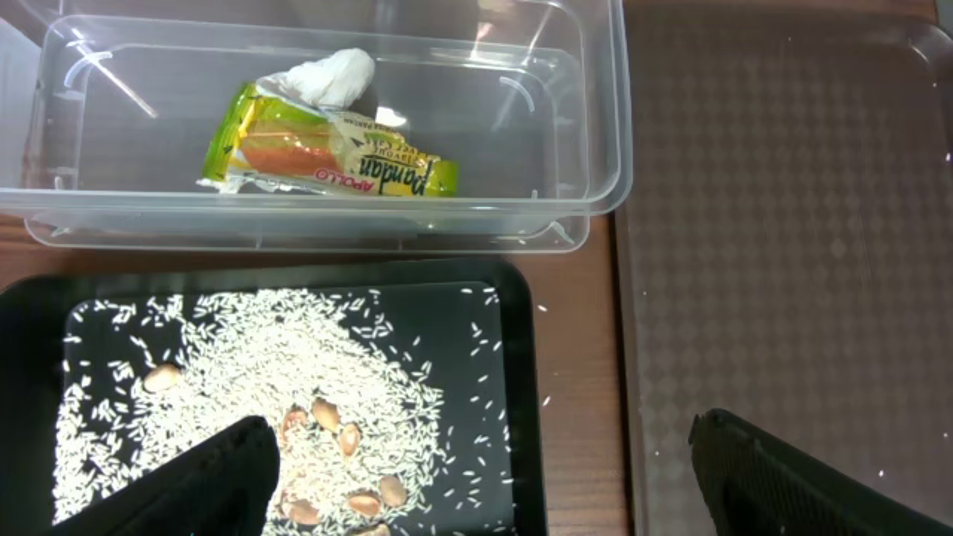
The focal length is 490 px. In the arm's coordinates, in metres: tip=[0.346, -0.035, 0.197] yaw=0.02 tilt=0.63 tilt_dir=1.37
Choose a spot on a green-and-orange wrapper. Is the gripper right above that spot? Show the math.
Green-and-orange wrapper: pixel (322, 149)
Spot straight below the gripper: (422, 375)
Gap right in the picture ≈ -0.062 m
Gap up in the picture ≈ 0.127 m
Picture right, in the arm's axes = (cos(yaw), sin(yaw)) = (cos(0.02), sin(0.02)) = (1.000, 0.020)
Picture up, in the arm's axes = (-sin(yaw), cos(yaw)) = (-0.020, 1.000)
Move = gap right × picture right + gap up × picture up = -0.062 × (1.000, 0.020) + 0.127 × (-0.020, 1.000) = (-0.065, 0.126) m
Goal = tip + move = (0.346, -0.035) + (-0.065, 0.126) = (0.281, 0.091) m
Length of the move = √((-0.065)² + 0.126²) = 0.142 m
Lined up (within 0.02 m)? 0.142 ≥ 0.02, so no
